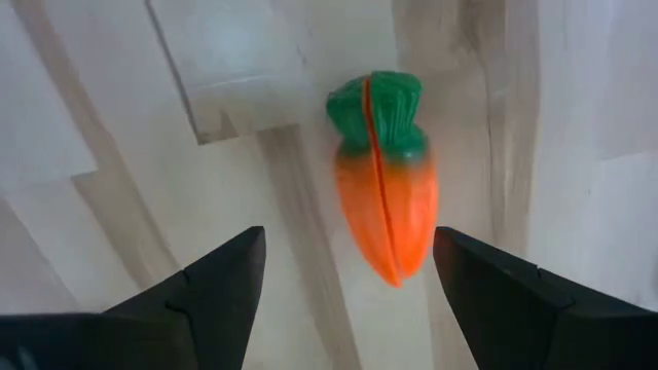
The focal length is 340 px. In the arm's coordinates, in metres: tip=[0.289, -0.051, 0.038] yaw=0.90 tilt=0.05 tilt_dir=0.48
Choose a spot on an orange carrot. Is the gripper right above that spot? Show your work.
Orange carrot: at (386, 190)
Where the gripper would land: (352, 212)
Offset right in the picture ≈ 0.012 m
Offset up in the picture ≈ 0.011 m
Picture right, in the arm's axes = (cos(yaw), sin(yaw)) = (cos(0.90), sin(0.90)) = (0.622, 0.783)
Picture up, in the arm's axes = (-sin(yaw), cos(yaw)) = (-0.783, 0.622)
Move = offset right * picture right + offset up * picture up = 0.012 * (0.622, 0.783) + 0.011 * (-0.783, 0.622) = (-0.001, 0.016) m
New position = tip + move = (0.289, -0.051) + (-0.001, 0.016) = (0.288, -0.035) m
Length of the move = sqrt((-0.001)^2 + 0.016^2) = 0.016 m
Lined up (within 0.02 m)? 0.016 < 0.02, so yes
